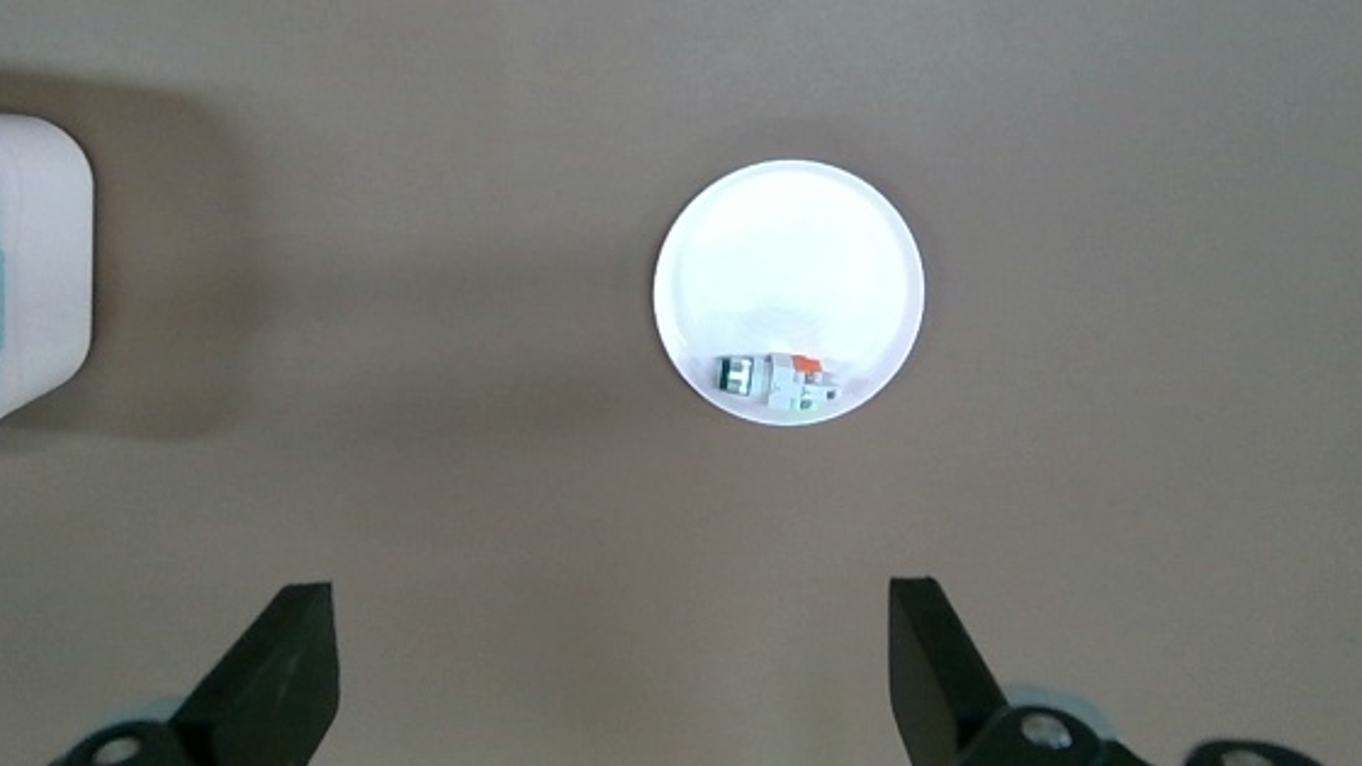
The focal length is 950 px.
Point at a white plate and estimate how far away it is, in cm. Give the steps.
Pixel: (791, 258)
Endpoints: (655, 293), (925, 293)
Size in pixels = 925 - 655 = 270 px
True size ≈ 18.6 cm
Depth = focal length · true size / size in pixels = 950 · 18.6 / 270 = 65.4 cm
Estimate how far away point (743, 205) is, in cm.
65.2
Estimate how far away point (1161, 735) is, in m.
0.701
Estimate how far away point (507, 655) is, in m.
0.709
